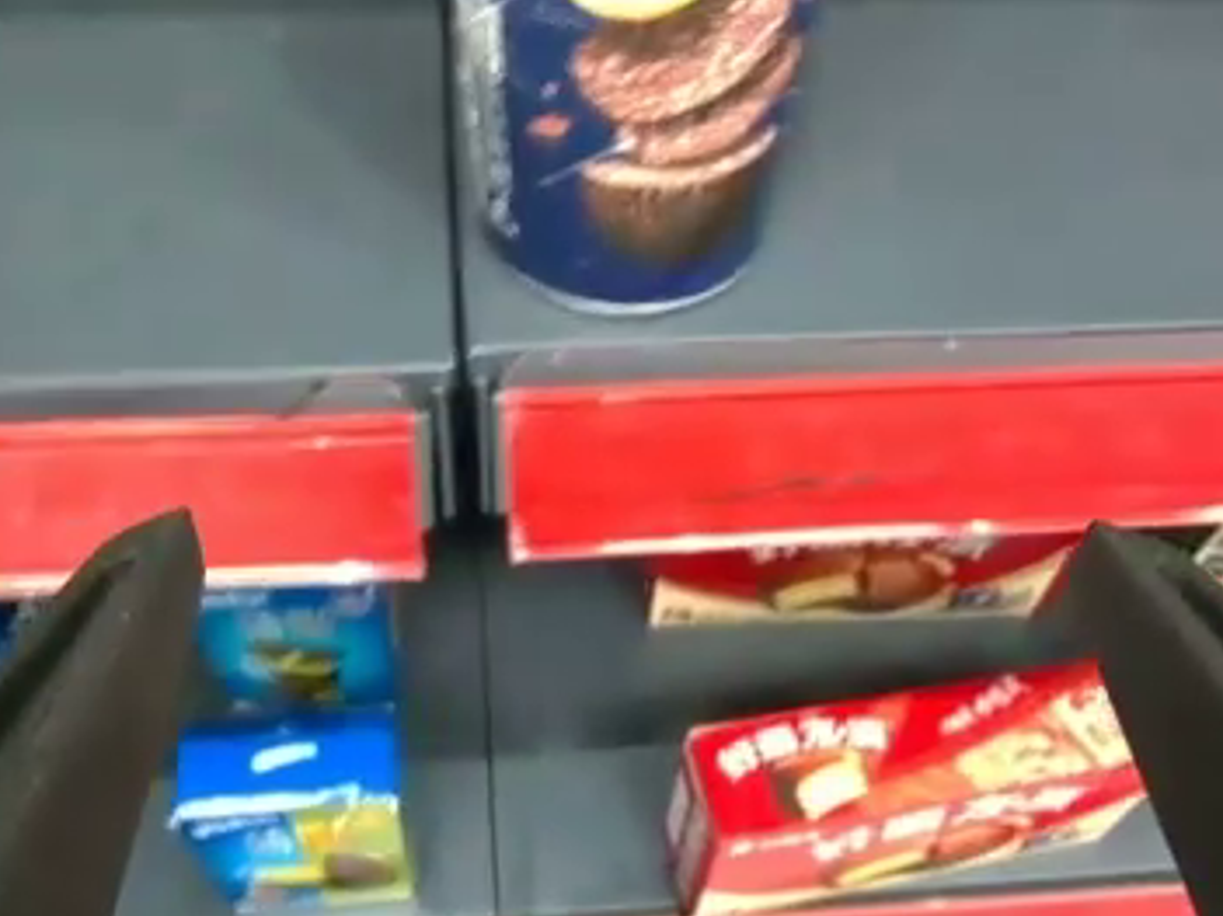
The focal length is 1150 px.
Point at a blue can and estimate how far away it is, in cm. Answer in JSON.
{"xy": [625, 53], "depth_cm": 20.8}
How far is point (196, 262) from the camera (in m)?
0.258
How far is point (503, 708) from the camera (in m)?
0.609
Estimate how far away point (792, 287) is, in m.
0.259
